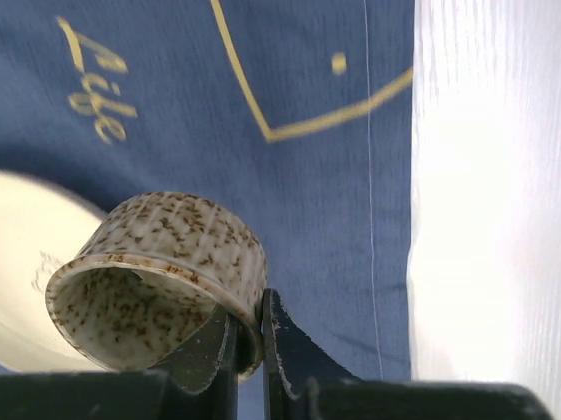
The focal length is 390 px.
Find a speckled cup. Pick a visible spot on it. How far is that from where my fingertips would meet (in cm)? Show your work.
Where the fingertips would meet: pixel (253, 296), depth ≈ 14.9 cm
Speckled cup: pixel (173, 249), depth ≈ 11.2 cm
Forward = object depth − fingertip depth = 11.2 − 14.9 = -3.7 cm
Right of the fingertips ≈ -2.2 cm
Down from the fingertips ≈ -1.8 cm
Straight-line distance = √(forward² + right² + down²) = √((-3.7)² + (-2.2)² + (-1.8)²) = 4.7 cm
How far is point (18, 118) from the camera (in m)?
0.218
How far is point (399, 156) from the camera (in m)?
0.193
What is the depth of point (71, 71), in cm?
19.8
